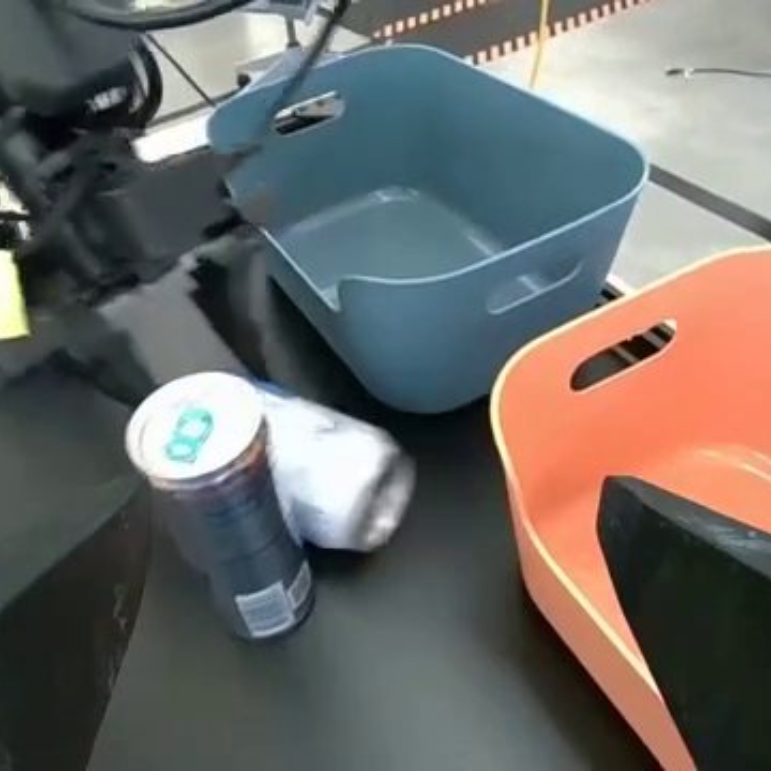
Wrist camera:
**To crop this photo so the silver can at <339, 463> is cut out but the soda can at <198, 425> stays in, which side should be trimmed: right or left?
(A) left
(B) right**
B

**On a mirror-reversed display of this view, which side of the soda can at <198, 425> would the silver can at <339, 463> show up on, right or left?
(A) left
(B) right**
A

